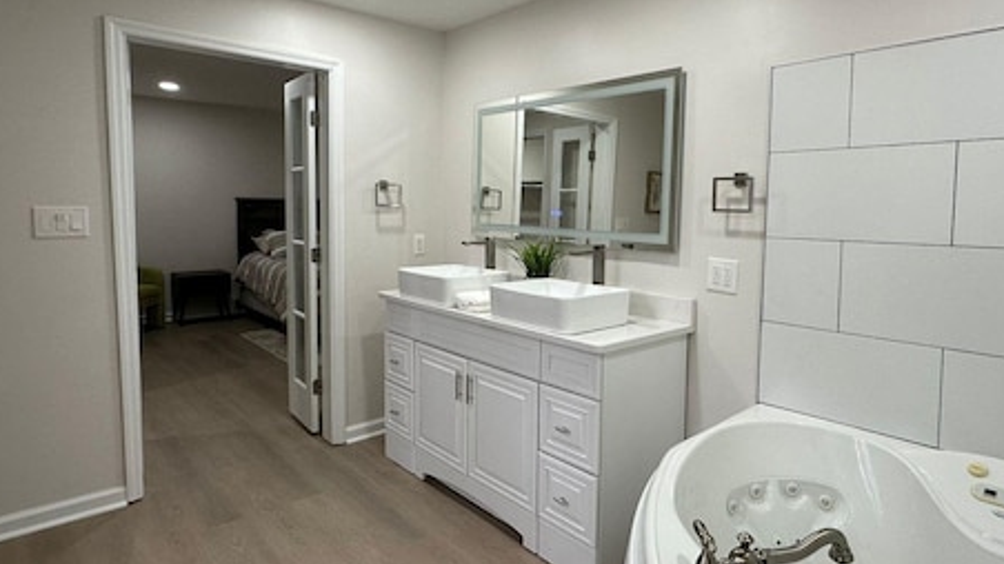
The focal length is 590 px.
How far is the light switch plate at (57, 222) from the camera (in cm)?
231.8
